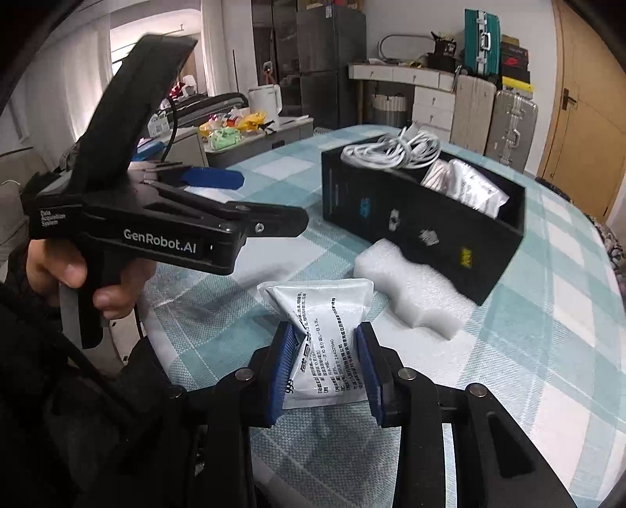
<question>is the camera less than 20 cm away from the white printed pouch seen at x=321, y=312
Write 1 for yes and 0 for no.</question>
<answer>1</answer>
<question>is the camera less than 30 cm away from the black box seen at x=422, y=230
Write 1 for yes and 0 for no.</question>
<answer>1</answer>
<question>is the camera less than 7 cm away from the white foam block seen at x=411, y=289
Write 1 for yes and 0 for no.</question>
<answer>0</answer>
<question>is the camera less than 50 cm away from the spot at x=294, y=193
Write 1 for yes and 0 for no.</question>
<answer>1</answer>
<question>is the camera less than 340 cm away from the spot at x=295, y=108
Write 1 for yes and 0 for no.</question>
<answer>1</answer>
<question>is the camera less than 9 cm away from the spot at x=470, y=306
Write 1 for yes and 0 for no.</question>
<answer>0</answer>
